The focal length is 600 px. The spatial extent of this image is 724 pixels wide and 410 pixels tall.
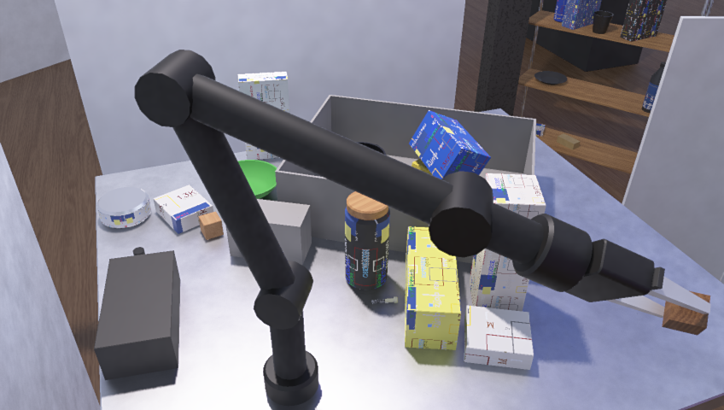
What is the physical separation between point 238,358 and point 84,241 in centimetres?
166.6

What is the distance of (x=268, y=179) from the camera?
1.137 meters

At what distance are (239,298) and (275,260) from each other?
0.284 meters

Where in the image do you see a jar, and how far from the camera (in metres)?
(366,242), 0.848 metres

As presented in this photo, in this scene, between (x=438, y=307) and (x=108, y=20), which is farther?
(x=108, y=20)

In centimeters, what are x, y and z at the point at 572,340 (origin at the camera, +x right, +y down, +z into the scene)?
(29.0, 18.7, 83.0)

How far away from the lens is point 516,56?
8.480ft

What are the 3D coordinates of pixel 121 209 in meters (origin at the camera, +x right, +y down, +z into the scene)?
(-0.404, 0.008, 1.012)

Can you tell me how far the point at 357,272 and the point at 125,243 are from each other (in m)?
0.400

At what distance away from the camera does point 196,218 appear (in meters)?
1.026

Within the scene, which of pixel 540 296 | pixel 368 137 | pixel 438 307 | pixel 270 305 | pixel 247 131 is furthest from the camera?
pixel 368 137

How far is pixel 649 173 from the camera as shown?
1.779 meters

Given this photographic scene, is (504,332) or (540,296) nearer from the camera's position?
(504,332)

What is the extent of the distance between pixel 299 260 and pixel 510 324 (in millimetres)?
337

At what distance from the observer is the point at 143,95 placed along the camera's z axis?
52.9 centimetres

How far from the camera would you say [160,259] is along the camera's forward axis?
0.870 metres

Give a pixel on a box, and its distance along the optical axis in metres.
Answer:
(447, 147), 0.964 metres

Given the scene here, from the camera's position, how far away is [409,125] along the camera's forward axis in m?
1.184

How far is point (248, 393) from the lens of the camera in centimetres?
75.2
